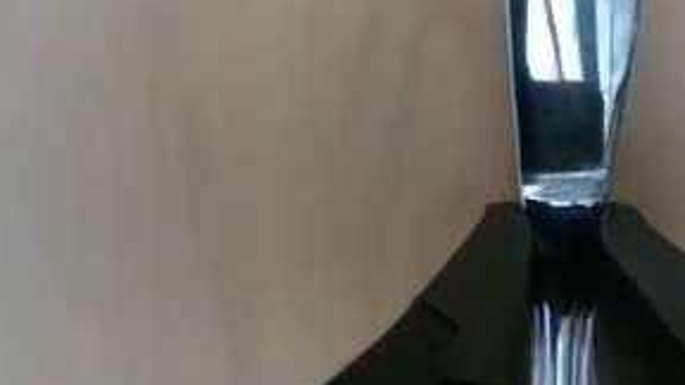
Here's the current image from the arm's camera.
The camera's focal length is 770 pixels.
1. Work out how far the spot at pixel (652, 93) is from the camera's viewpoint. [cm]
10.5 centimetres.
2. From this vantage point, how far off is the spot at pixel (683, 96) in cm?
10.4 centimetres.
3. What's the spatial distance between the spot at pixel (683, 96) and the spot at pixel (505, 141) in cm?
2.7 centimetres.
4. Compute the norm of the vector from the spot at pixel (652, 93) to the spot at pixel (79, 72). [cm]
8.4 centimetres.
